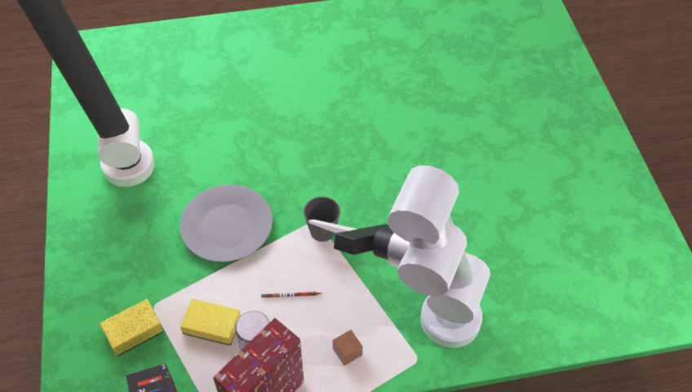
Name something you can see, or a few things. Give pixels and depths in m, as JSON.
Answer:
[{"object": "pen", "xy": [290, 294], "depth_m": 1.614}, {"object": "sponge", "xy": [210, 322], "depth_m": 1.550}]

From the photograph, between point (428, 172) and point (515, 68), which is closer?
point (428, 172)

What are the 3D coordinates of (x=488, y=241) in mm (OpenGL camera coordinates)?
(307, -98, -1703)

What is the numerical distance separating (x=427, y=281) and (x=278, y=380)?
0.319m

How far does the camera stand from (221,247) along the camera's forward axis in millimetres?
1684

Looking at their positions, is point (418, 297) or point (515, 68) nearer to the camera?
point (418, 297)

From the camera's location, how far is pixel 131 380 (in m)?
1.383

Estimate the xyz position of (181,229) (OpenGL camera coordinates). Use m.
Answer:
(-0.352, -0.071, -1.692)

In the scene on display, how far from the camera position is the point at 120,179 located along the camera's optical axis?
5.751 feet

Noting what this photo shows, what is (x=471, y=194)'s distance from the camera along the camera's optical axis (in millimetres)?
1774

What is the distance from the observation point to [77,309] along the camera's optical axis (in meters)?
1.601

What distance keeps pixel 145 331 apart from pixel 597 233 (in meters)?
0.970

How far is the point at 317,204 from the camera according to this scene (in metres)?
1.683

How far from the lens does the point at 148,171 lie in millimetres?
1778

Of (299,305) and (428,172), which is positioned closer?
(428,172)

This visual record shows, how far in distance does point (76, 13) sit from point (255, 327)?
2093mm

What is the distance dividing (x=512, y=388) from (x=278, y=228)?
3.000 feet

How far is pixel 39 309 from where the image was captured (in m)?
2.340
